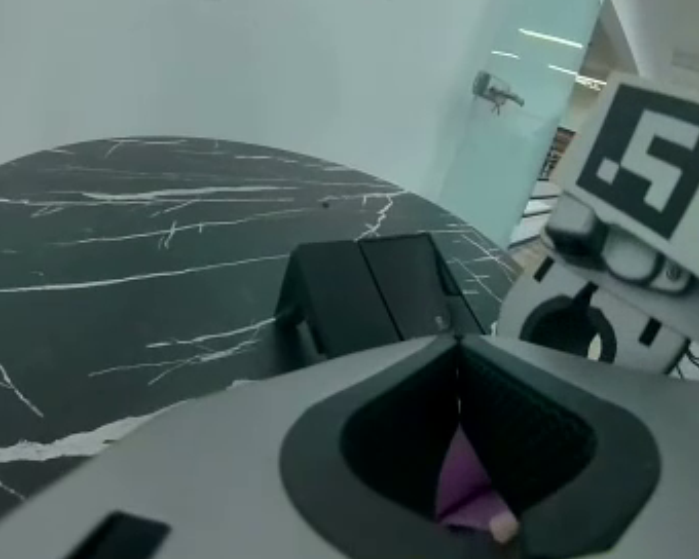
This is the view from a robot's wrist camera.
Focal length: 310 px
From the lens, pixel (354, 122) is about 78 centimeters away.
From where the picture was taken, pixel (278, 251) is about 38 centimeters away.
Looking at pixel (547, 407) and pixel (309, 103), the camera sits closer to pixel (547, 407).
